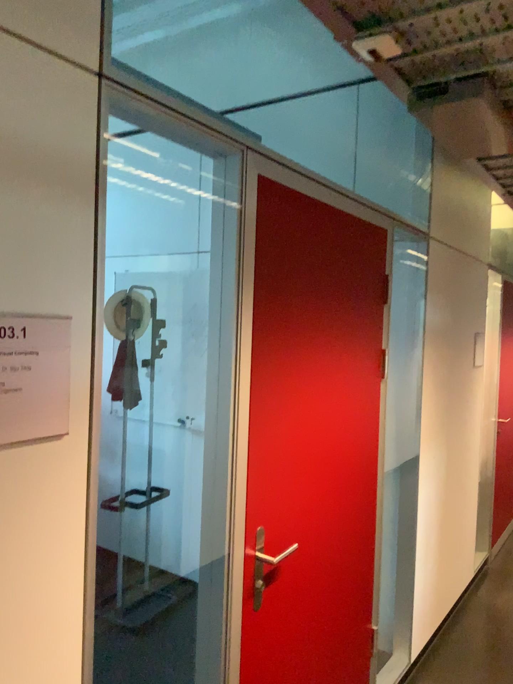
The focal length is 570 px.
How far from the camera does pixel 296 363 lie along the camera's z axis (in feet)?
5.58

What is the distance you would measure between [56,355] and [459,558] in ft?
10.9

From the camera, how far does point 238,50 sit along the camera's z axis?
11.0ft

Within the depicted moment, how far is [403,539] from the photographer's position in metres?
2.69

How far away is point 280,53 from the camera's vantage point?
319 cm

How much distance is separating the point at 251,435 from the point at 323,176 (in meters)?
1.86

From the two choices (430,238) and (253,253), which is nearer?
(253,253)

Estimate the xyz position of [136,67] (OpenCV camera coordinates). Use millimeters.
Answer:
(-730, -1639, 3475)

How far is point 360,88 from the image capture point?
2951 mm

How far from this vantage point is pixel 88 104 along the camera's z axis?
1.04 meters

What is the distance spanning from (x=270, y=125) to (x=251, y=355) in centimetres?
213

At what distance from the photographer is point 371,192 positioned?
2.90 meters

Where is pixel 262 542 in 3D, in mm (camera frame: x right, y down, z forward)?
(18, 580, 1584)

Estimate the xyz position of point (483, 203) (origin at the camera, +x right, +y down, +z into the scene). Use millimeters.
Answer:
(1396, -804, 3473)

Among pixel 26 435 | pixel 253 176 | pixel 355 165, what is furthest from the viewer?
pixel 355 165

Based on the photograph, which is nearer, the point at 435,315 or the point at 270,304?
the point at 270,304

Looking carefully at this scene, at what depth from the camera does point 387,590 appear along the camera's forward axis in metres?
2.76

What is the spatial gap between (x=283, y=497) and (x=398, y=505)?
1299mm

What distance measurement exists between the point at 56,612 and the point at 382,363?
155cm

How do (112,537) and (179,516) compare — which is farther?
(112,537)

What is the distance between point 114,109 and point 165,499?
286cm

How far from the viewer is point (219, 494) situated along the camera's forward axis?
148cm

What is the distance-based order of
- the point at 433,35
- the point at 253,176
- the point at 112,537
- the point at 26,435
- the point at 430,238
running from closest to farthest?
the point at 26,435, the point at 433,35, the point at 253,176, the point at 430,238, the point at 112,537
